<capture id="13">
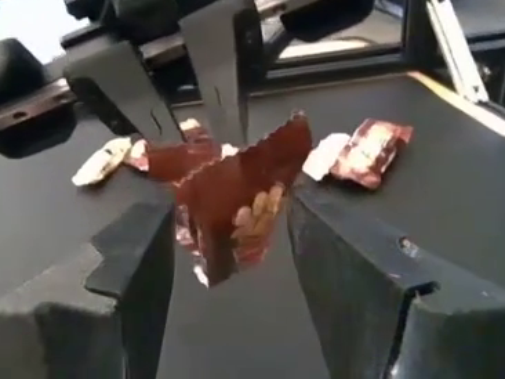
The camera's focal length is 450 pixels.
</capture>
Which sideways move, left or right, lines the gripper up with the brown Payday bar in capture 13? Right.
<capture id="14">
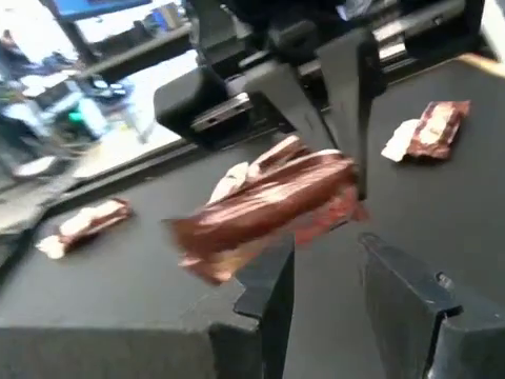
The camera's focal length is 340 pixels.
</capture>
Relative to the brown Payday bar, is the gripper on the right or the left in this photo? Right.
